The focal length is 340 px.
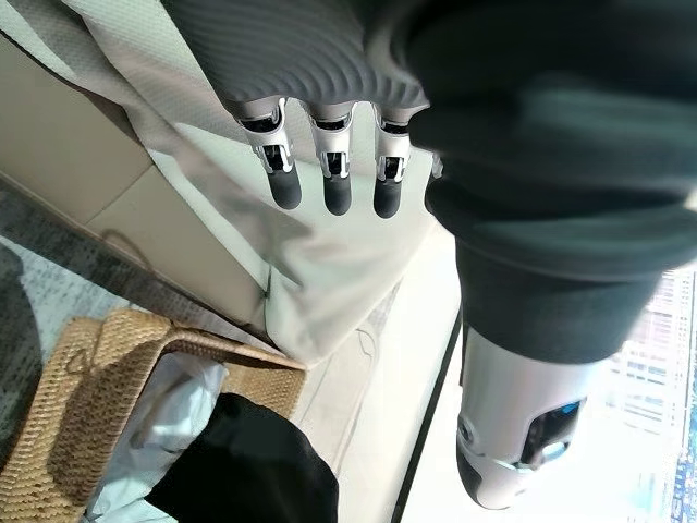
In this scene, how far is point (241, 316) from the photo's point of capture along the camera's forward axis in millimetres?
419

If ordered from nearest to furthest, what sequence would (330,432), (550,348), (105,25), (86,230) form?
(550,348) < (105,25) < (86,230) < (330,432)

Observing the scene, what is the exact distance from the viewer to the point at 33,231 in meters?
0.386

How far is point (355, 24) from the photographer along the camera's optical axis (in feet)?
0.202

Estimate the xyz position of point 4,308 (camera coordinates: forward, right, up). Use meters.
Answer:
(0.379, -0.393, -0.033)

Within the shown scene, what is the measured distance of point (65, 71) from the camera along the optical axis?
0.212 m

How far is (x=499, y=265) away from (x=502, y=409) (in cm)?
3.4

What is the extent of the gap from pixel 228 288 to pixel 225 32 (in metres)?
0.337

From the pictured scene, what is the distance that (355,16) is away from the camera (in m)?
0.061

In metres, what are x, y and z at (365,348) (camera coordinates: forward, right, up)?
(1.156, 0.034, -0.234)

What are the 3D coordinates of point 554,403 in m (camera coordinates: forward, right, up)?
(0.069, 0.041, -0.025)

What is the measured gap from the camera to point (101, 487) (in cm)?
34.0

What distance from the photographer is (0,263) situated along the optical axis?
368mm

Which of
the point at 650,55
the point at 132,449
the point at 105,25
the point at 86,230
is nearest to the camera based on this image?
the point at 650,55

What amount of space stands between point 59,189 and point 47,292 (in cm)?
23.8

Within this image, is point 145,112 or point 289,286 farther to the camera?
point 289,286

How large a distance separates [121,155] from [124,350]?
0.708 ft

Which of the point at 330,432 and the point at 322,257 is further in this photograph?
the point at 330,432

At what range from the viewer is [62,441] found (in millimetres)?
368

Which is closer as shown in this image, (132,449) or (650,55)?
(650,55)

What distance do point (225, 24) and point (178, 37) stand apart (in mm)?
161

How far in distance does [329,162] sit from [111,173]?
0.675 feet

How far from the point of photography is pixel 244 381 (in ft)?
1.910
